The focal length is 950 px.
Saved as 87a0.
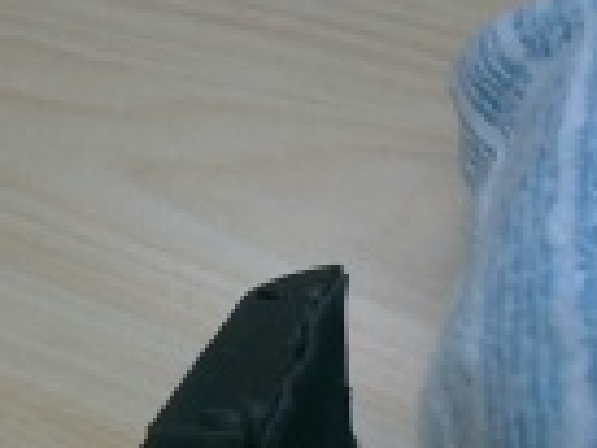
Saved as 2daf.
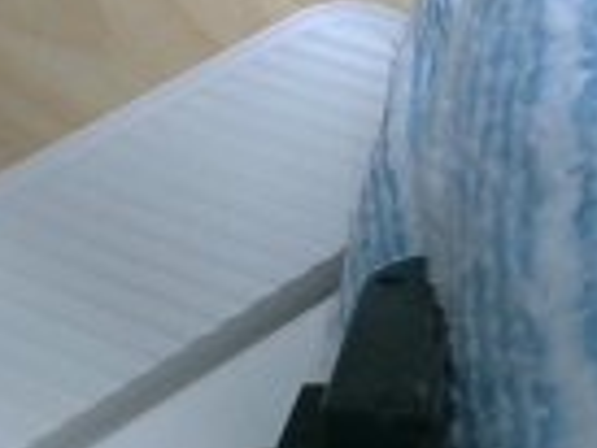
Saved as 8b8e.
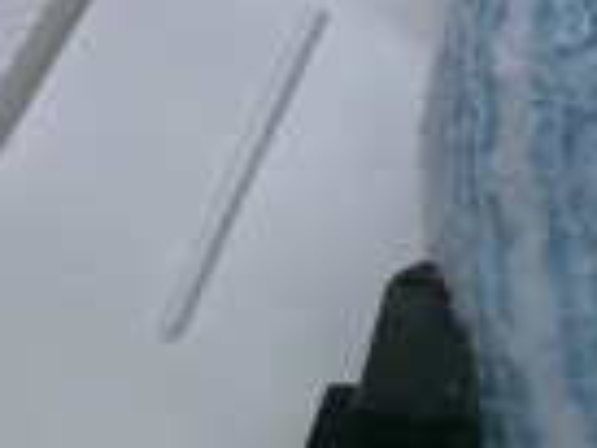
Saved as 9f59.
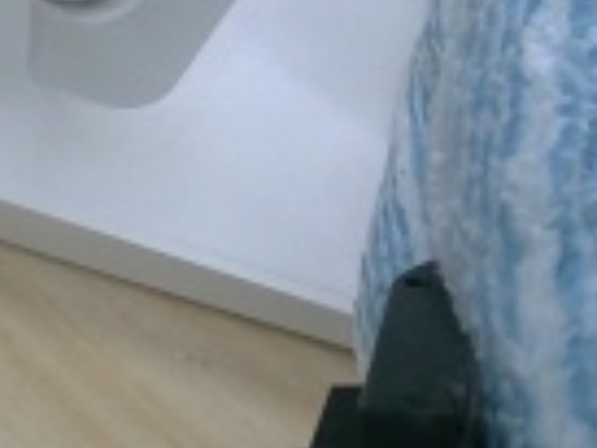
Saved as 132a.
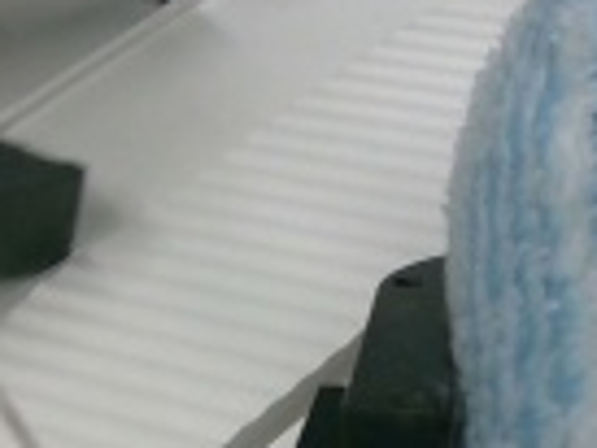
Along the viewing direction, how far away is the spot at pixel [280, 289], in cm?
12.1 centimeters
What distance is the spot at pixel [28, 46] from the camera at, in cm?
17.3 centimeters
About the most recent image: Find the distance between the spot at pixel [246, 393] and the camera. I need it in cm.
11.3 centimeters
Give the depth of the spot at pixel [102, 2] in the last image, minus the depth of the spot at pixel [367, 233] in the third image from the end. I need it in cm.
4.7 centimeters
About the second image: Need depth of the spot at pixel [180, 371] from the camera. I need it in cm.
12.8 centimeters
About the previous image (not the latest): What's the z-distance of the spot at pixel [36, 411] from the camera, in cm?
13.8 centimeters
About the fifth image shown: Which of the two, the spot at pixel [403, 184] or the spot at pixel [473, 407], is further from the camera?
the spot at pixel [403, 184]
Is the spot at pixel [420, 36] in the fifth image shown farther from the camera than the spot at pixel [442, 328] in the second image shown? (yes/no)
yes
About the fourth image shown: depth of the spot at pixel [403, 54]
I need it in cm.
14.6 centimeters
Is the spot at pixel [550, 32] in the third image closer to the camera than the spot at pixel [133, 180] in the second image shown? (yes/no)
yes
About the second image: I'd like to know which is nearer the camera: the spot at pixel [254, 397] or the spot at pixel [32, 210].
the spot at pixel [254, 397]
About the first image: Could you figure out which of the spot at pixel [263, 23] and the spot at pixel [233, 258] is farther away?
the spot at pixel [263, 23]
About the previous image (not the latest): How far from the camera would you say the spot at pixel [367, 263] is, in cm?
10.7 centimeters
